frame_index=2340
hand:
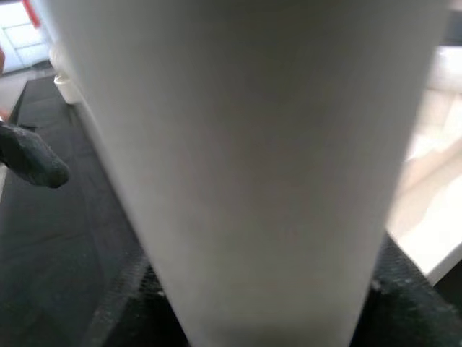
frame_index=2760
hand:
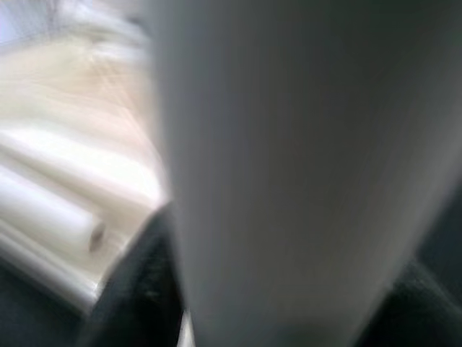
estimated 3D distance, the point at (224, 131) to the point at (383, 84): 1 inch
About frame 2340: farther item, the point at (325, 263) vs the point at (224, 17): the point at (325, 263)
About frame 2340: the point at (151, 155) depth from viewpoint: 2 inches
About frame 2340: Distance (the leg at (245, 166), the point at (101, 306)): 2 inches
